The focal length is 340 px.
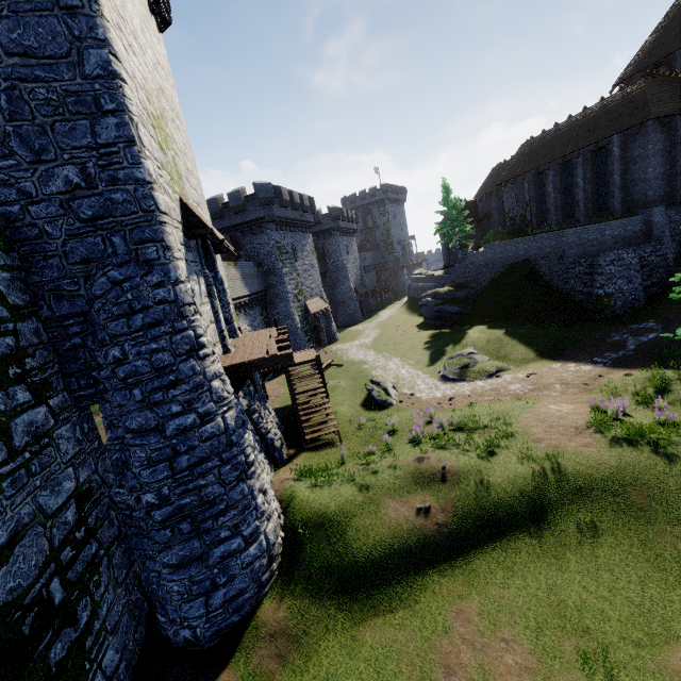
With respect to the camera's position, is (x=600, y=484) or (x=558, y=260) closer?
(x=600, y=484)

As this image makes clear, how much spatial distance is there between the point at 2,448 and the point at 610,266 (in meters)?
29.6

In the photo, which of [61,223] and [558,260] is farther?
[558,260]

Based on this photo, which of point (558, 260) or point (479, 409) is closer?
point (479, 409)

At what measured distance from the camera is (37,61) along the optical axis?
6750 millimetres

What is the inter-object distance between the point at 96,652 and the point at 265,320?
2677 centimetres

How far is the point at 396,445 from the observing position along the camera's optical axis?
49.1ft

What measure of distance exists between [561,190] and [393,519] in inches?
1292

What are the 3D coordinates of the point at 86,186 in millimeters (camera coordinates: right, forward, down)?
(-5406, 7254, -3276)

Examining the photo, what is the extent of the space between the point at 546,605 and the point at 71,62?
51.0ft

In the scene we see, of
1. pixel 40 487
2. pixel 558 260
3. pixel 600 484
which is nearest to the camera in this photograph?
pixel 40 487

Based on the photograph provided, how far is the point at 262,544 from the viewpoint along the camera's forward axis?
8711 millimetres

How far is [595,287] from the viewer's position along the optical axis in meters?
23.5

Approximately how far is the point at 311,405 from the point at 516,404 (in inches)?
408

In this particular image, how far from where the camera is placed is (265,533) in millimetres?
8906

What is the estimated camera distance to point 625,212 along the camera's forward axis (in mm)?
25688

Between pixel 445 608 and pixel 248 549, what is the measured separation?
4.99 metres

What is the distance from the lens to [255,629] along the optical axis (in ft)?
25.9

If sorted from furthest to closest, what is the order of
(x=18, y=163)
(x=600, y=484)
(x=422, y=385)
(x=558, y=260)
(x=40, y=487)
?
(x=558, y=260), (x=422, y=385), (x=600, y=484), (x=18, y=163), (x=40, y=487)

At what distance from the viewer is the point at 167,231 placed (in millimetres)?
7984

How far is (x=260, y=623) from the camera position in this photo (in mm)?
7992

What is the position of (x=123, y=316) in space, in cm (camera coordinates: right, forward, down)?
(-480, 754, -53)

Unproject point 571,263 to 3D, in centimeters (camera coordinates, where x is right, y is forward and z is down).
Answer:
(1741, 2561, -580)
